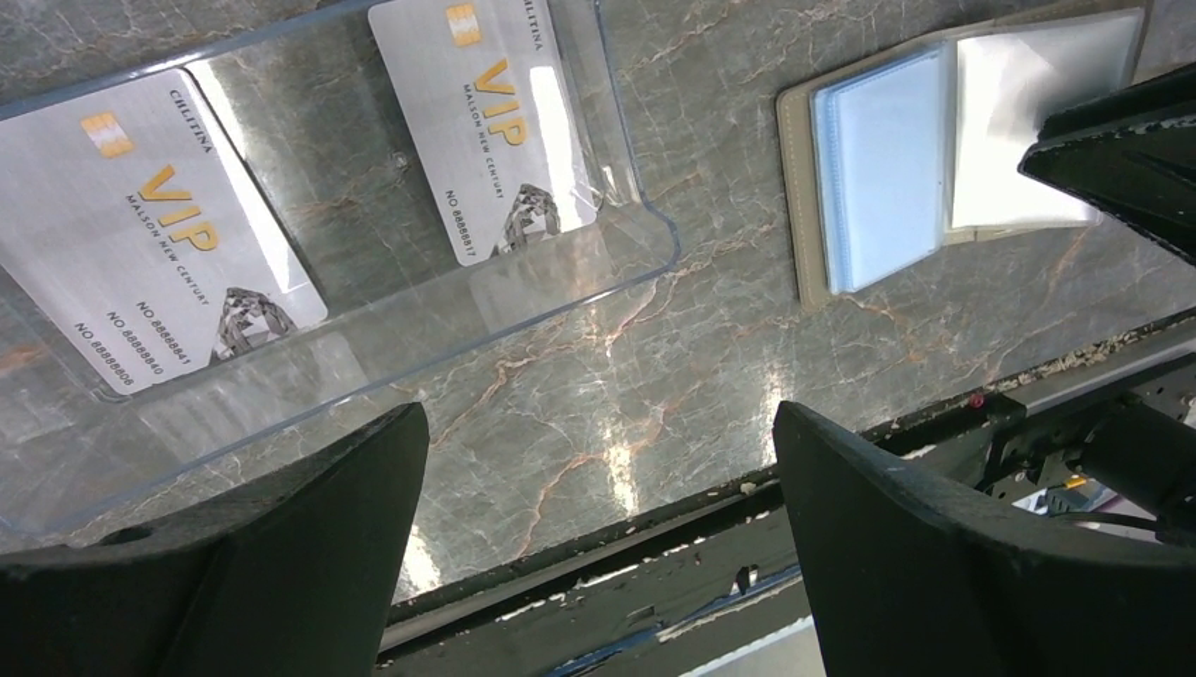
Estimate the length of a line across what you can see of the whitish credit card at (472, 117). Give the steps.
Real size ≈ 5.4 cm
Endpoints: (413, 138), (565, 86)
Size in pixels = √((565 − 413)² + (138 − 86)²) = 161 px
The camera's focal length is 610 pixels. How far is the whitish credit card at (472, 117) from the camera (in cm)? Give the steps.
Depth = focal length × real size / size in pixels = 610 × 5.4 / 161 = 20.5 cm
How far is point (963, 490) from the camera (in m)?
0.093
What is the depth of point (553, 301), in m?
0.252
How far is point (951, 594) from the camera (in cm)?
7.4
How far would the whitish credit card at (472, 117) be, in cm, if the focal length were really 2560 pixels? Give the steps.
Depth = focal length × real size / size in pixels = 2560 × 5.4 / 161 = 85.9 cm
